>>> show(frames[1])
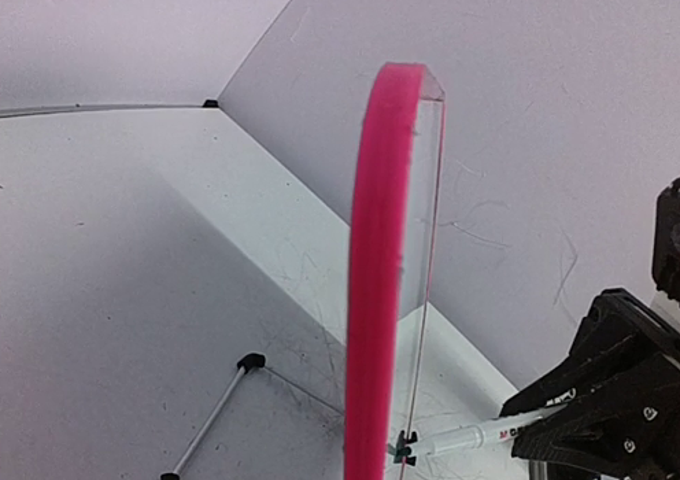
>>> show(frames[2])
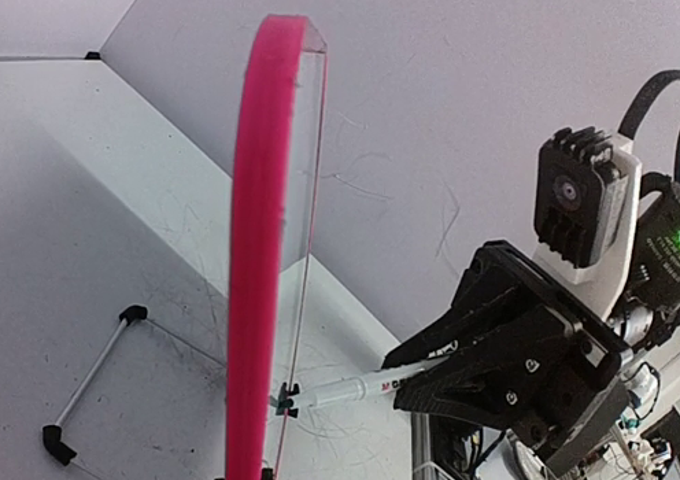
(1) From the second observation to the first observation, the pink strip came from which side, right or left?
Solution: Left.
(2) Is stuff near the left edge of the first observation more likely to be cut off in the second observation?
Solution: Yes.
